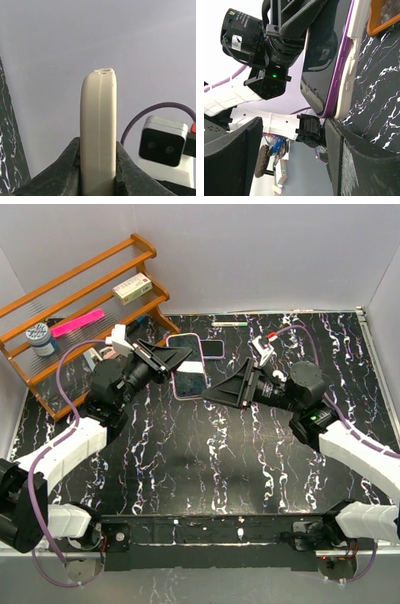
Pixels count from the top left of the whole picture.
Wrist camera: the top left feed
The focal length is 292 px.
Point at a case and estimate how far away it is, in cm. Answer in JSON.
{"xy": [98, 116], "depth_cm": 10.4}
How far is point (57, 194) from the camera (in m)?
0.080
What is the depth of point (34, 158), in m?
0.788
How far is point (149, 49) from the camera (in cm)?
74.0
